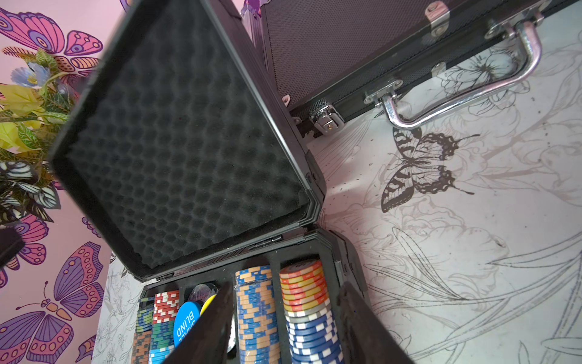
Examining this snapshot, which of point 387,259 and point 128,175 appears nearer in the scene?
point 387,259

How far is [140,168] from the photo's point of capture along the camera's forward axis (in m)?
0.26

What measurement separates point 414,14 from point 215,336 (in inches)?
8.85

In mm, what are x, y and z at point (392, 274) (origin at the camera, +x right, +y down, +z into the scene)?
(92, 77, 176)

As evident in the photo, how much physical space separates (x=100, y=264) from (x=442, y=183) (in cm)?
85.1

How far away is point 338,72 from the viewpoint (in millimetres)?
184

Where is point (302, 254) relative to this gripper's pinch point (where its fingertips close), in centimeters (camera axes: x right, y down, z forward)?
(1.3, 1.0, 8.0)

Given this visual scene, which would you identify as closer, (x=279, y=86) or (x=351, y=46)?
(x=351, y=46)

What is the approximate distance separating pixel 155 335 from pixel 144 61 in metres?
0.28

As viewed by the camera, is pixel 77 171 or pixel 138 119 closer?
pixel 138 119

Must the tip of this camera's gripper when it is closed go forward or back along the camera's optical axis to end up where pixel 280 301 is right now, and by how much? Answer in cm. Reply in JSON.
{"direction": "forward", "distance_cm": 7.8}

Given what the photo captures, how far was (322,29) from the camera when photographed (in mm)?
209

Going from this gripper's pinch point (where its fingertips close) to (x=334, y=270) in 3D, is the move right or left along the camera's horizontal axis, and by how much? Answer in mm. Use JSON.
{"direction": "right", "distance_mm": 37}

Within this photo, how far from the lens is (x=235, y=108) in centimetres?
18.8

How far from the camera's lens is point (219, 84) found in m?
0.18

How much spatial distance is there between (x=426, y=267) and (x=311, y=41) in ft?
0.74

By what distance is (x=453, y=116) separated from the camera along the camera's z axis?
17.8cm

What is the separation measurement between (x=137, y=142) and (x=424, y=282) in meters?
0.32

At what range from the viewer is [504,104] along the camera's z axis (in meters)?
0.16

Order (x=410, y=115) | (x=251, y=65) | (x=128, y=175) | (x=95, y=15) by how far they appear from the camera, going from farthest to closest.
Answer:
(x=95, y=15) > (x=128, y=175) > (x=410, y=115) > (x=251, y=65)

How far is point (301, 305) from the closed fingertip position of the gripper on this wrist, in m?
0.06

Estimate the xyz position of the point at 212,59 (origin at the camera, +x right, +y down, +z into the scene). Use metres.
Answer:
(-0.063, -0.095, 0.175)

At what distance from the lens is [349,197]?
0.21 meters

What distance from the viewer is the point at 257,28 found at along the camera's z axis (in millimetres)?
287

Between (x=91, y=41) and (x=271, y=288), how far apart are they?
527 mm

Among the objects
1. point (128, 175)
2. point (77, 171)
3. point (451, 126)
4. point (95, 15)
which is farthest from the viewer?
point (95, 15)

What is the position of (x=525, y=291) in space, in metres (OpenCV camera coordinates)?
(0.156, 0.068, 0.133)
